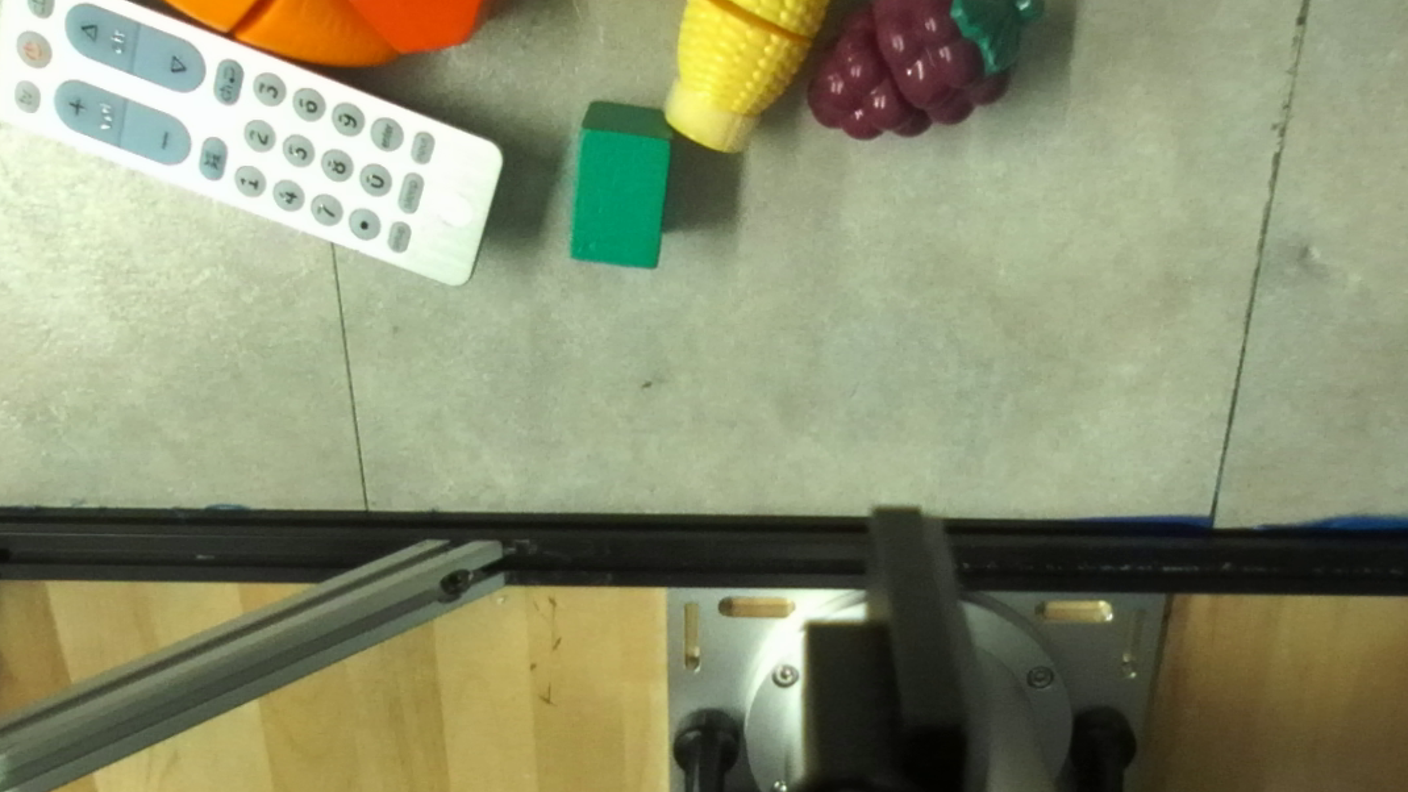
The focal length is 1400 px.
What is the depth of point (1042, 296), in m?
0.471
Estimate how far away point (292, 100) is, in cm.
41.6
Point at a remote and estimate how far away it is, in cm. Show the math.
Pixel: (121, 82)
Opposite edges: (0, 35), (485, 217)
Size in pixels = sqrt((485 - 0)**2 + (217 - 35)**2) = 518 px
Physical size ~ 14.9 cm
Depth = focal length * physical size / size in pixels = 1400 * 14.9 / 518 = 40.3 cm
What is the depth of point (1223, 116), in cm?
44.3
